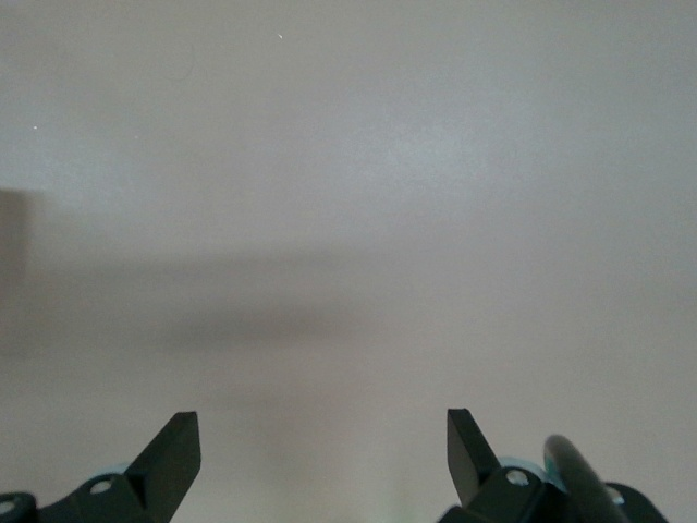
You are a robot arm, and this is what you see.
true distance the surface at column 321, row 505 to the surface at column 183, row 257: 0.438 m
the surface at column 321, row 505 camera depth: 0.658 m
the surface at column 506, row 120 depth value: 0.569 m
